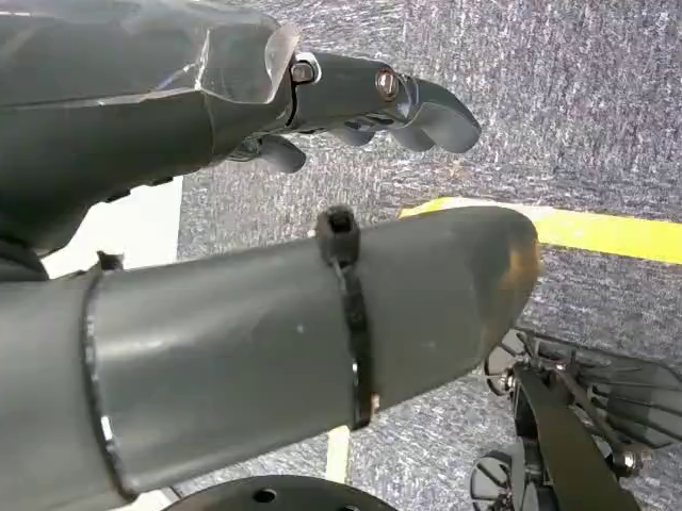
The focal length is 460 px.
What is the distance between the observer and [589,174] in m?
0.521

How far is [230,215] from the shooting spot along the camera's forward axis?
0.971 metres

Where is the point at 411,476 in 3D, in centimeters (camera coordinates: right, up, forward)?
(11.4, -35.3, 71.9)

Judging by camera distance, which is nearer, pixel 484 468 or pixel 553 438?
pixel 553 438

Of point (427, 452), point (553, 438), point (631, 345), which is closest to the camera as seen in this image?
point (553, 438)

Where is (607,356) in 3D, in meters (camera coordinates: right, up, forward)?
(0.308, -0.116, 0.510)

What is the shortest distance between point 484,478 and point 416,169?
1.475ft

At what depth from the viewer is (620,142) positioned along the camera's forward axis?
49.8 cm

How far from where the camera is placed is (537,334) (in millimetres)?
562

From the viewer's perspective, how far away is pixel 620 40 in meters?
0.493

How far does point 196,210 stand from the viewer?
105.4 cm

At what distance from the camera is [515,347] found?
0.575 m

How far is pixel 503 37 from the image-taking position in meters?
0.578

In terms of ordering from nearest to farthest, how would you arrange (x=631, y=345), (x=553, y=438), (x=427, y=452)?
1. (x=553, y=438)
2. (x=631, y=345)
3. (x=427, y=452)

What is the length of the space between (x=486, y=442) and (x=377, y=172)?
0.430 m

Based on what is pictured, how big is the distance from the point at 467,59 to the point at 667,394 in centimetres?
47.5

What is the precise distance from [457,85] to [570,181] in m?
0.206

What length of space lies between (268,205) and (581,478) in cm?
71.3

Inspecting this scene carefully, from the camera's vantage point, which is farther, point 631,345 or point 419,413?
point 419,413

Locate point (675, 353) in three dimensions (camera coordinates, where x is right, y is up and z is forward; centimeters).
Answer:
(36.1, -10.7, 47.3)

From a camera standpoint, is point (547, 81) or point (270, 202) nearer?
point (547, 81)

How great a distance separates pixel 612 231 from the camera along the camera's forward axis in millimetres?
508

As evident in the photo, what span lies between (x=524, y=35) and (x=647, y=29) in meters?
0.136
